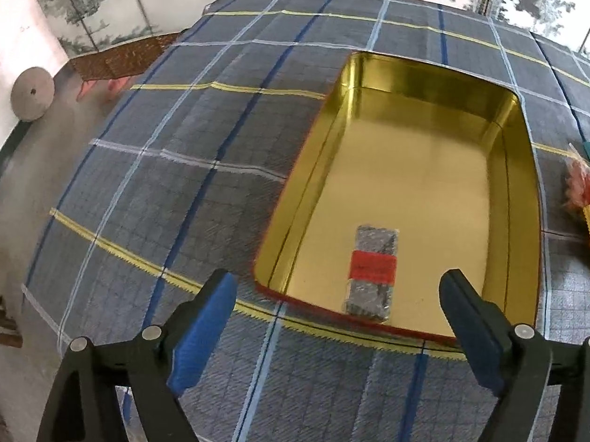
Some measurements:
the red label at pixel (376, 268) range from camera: 17 centimeters.
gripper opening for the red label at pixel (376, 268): 2 centimeters.
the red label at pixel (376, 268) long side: 3 centimeters.
